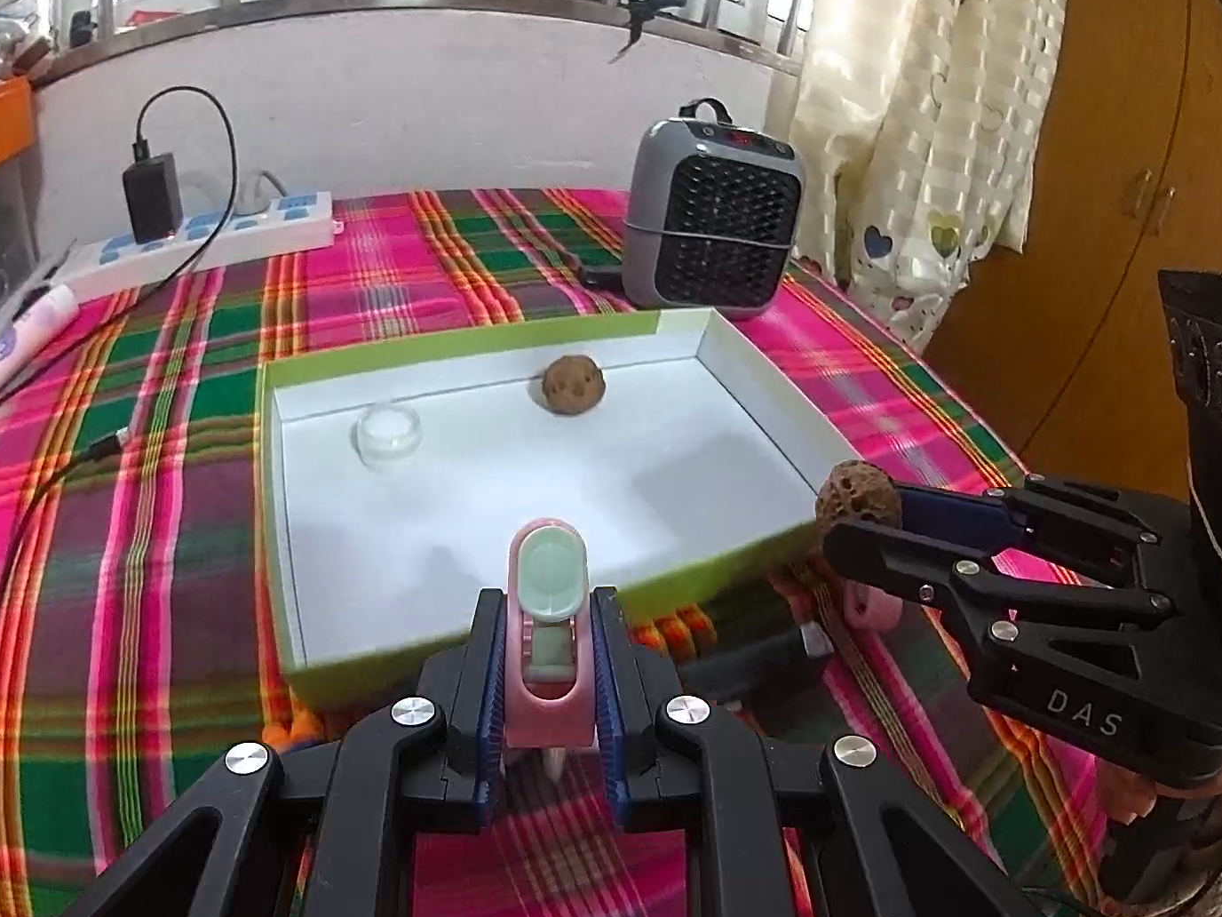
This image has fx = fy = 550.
If this photo were printed on thin paper and viewed from the back against a light, which side would the white power strip be on, right or left?
Options: left | right
right

Would cropping away the right half of this picture keep the white power strip in view?
Options: no | yes
yes

